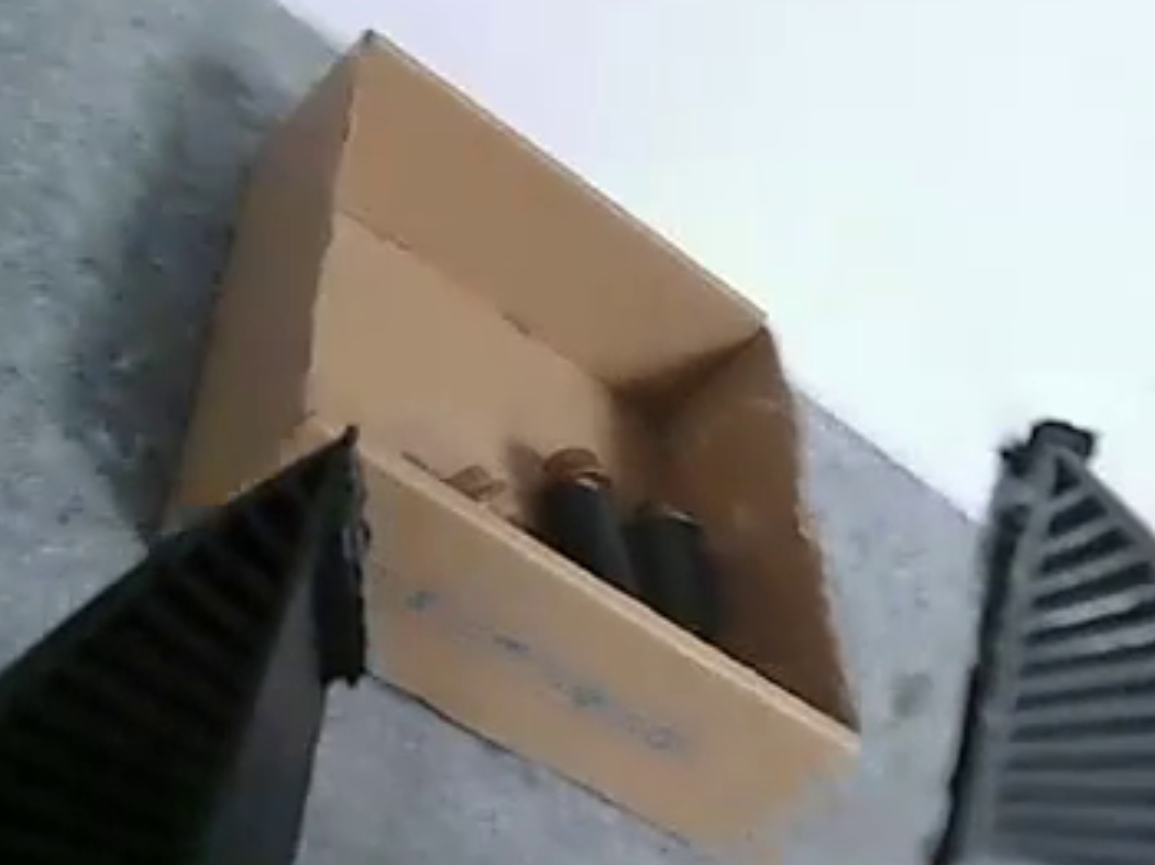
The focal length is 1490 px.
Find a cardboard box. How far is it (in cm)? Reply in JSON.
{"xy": [433, 292], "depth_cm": 42.1}
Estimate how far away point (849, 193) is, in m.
0.50
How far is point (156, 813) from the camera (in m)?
0.09
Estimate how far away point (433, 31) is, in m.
0.48
